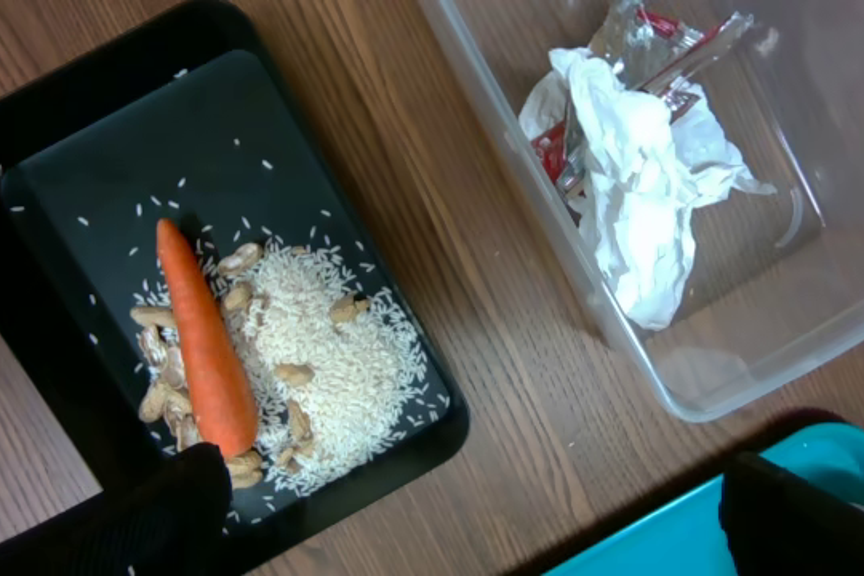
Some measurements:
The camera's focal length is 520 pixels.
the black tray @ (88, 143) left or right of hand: left
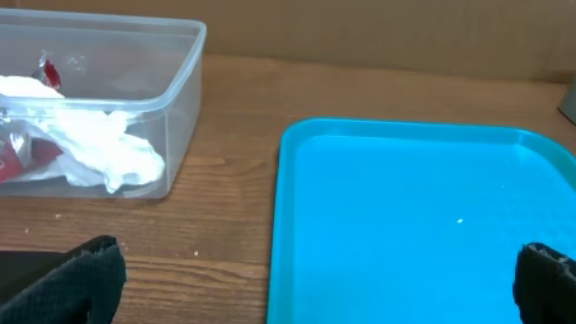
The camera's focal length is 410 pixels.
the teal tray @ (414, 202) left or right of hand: right
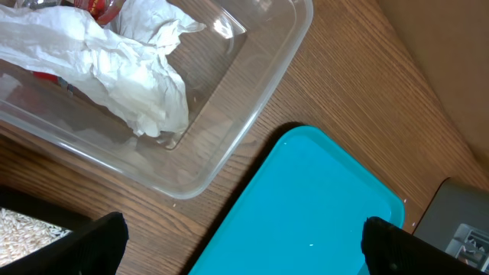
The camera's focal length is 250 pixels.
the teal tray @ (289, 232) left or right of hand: right
